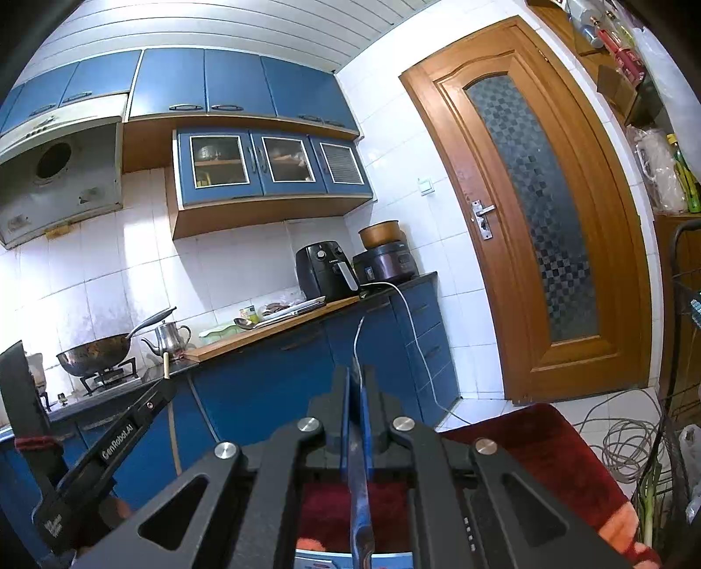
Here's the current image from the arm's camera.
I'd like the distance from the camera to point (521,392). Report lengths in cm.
111.4 cm
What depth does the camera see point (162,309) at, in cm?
95.2 cm
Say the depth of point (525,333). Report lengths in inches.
41.5 in
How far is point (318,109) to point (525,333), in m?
1.591 m
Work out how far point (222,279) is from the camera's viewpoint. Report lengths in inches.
45.7 in
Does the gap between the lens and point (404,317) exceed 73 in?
no
